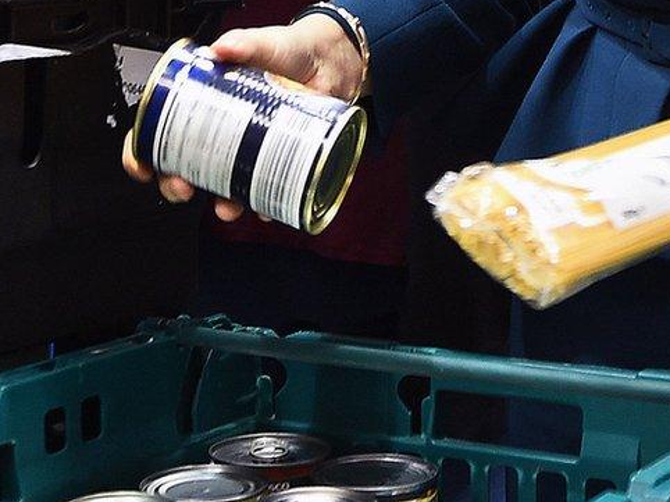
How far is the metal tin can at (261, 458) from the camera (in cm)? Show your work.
Edges: (208, 454), (330, 454)
Actual span ≈ 7.5 cm
Apparent span = 330 − 208 = 122 px
Focal length ≈ 3430 px
Distance = focal length × actual span / apparent span = 3430 × 7.5 / 122 = 210.9 cm
